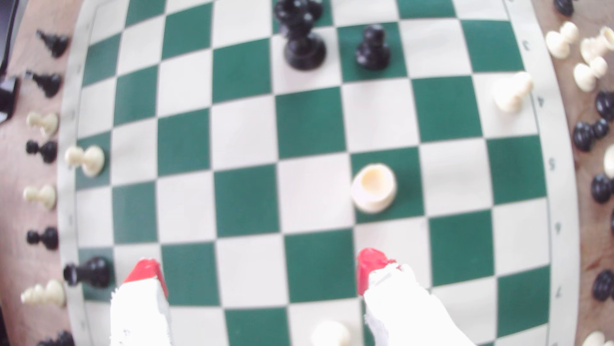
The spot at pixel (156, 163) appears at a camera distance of 22 cm.
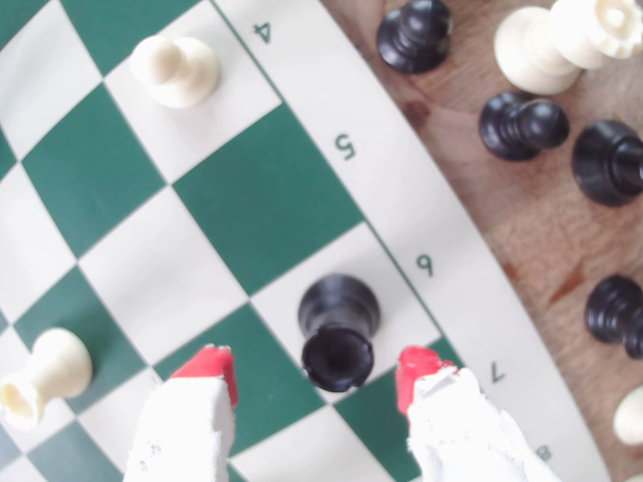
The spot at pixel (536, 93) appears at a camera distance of 13 cm.
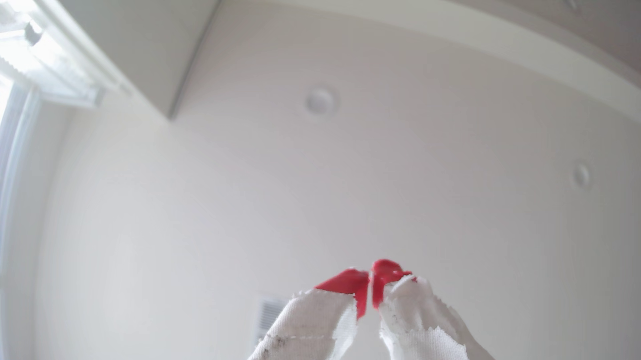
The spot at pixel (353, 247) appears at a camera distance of 124 cm.
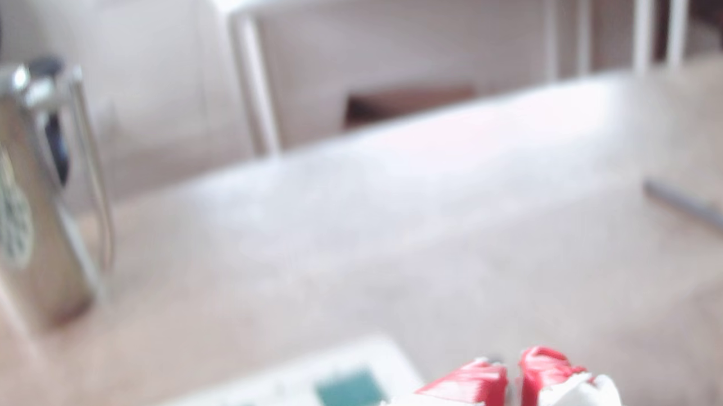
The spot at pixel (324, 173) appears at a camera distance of 61 cm.
